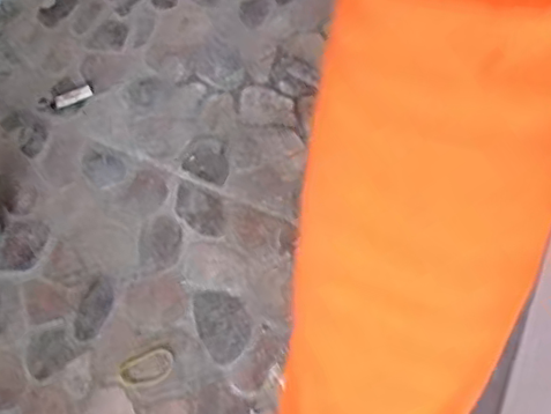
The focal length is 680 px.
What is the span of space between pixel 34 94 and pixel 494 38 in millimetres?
434

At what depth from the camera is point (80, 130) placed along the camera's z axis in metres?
0.539

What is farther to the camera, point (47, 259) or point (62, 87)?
point (62, 87)

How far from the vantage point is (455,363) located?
9.29 inches

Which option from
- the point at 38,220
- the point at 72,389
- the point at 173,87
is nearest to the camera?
the point at 72,389

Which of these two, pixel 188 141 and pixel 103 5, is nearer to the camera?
pixel 188 141

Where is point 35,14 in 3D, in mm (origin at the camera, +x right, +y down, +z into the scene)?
(-208, -166, 583)

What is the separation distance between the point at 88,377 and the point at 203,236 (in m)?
0.127

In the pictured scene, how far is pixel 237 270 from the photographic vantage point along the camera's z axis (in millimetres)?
489

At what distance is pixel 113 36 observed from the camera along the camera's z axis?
581 millimetres

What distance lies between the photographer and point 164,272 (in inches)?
19.24

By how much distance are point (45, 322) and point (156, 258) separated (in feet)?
0.290

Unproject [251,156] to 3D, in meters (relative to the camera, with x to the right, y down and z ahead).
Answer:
(-0.019, -0.039, 0.530)

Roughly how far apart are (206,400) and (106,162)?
198 millimetres

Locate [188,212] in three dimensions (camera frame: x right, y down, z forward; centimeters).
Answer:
(-6.5, 0.4, 50.8)

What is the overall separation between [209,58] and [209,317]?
226 millimetres

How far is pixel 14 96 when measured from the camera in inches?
21.53

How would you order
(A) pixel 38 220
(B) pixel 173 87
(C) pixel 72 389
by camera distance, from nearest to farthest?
1. (C) pixel 72 389
2. (A) pixel 38 220
3. (B) pixel 173 87

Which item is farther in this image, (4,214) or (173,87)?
(173,87)

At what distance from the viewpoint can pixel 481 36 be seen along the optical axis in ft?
0.654

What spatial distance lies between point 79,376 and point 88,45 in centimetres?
27.8

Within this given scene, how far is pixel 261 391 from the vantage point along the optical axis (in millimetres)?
453

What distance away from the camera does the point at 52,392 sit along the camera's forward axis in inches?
17.70
